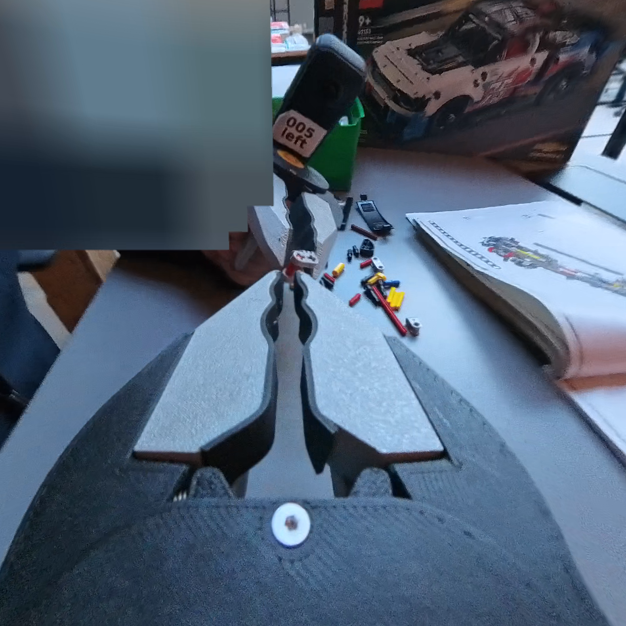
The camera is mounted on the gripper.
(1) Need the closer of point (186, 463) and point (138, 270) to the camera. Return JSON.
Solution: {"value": "point (186, 463)"}
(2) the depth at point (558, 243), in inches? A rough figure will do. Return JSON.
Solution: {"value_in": 14}
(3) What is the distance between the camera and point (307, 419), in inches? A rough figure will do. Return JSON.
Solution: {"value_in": 3}
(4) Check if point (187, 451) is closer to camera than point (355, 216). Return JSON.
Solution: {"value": true}
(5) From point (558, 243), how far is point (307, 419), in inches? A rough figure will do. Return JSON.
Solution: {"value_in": 15}
